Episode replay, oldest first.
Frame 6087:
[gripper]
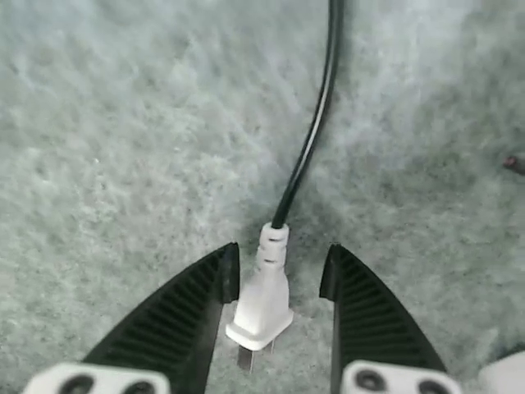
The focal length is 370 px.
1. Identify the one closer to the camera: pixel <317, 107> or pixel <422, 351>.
When pixel <317, 107> and pixel <422, 351> are compared by distance to the camera, the closer is pixel <422, 351>.
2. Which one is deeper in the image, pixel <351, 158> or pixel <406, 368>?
Comparing pixel <351, 158> and pixel <406, 368>, the more distant object is pixel <351, 158>.
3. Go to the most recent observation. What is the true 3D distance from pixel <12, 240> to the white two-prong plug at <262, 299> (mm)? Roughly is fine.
The distance of pixel <12, 240> from the white two-prong plug at <262, 299> is about 88 millimetres.
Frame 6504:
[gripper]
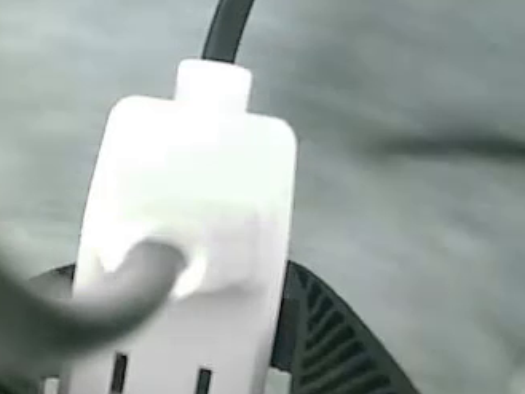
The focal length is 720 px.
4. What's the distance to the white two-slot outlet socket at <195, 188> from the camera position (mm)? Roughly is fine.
The white two-slot outlet socket at <195, 188> lies at roughly 109 millimetres from the camera.
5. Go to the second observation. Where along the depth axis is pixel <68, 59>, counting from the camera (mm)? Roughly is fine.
From where the picture was taken, pixel <68, 59> is about 186 millimetres away.
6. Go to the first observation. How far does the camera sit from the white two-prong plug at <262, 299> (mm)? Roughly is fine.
Seen from the camera, the white two-prong plug at <262, 299> lies at a depth of 119 millimetres.
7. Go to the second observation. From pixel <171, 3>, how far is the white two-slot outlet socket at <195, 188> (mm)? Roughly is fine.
The real-world distance between pixel <171, 3> and the white two-slot outlet socket at <195, 188> is approximately 92 millimetres.
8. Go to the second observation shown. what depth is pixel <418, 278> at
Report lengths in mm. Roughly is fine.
The camera sees pixel <418, 278> at a depth of 203 millimetres.
